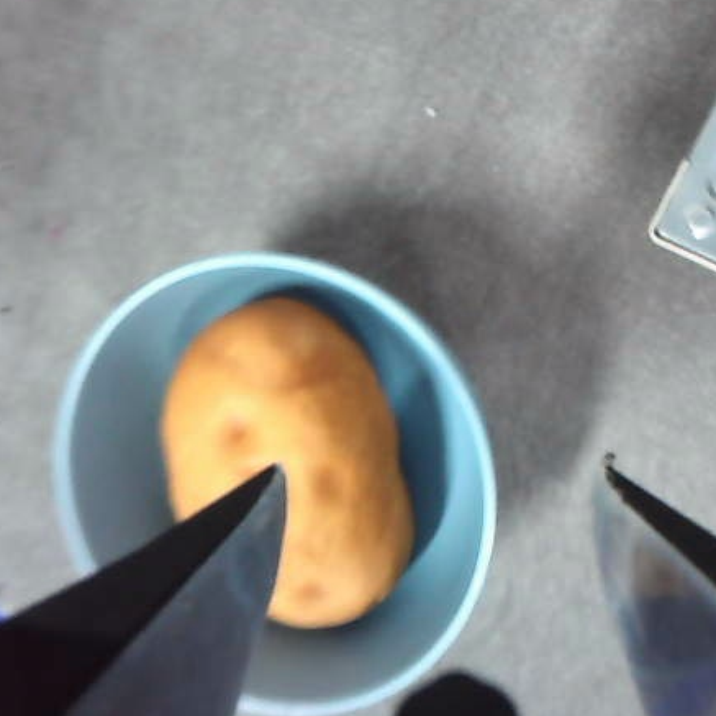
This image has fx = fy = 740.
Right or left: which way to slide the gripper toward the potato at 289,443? For the potato at 289,443, it's left.
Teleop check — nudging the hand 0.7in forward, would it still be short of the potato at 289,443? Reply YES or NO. YES
